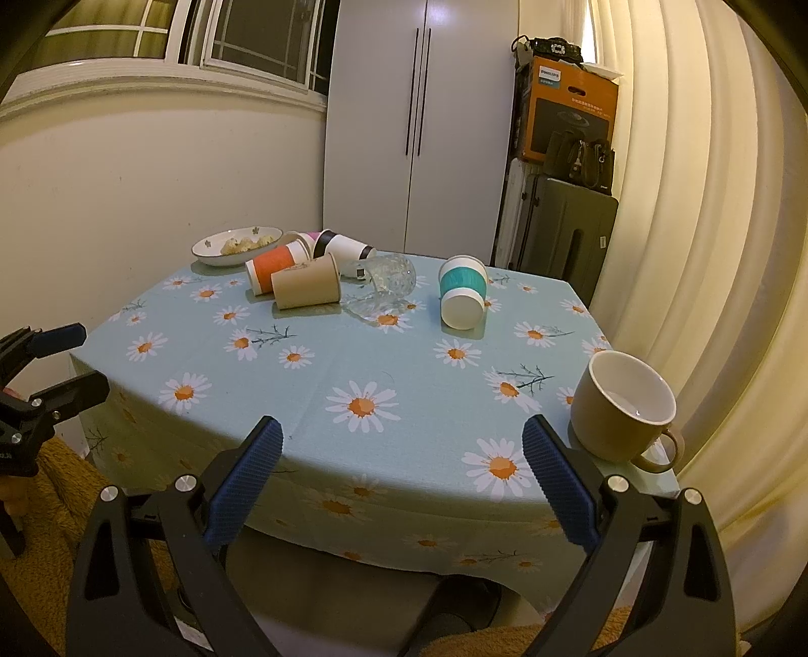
In pixel coordinates, is x of the tan cup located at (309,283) minus x of the tan mug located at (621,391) positive or negative? negative
Which of the tan mug or the tan cup would a right-to-left scan of the image pass over second? the tan cup
Towing the tan mug and the tan cup away from the lens together, is the tan mug the trailing one? yes
Scanning the photo from top to bottom, do you reach the tan cup before the tan mug? yes
If a horizontal line swept up the image from its bottom edge, which would it touch first, the tan mug or the tan cup? the tan mug
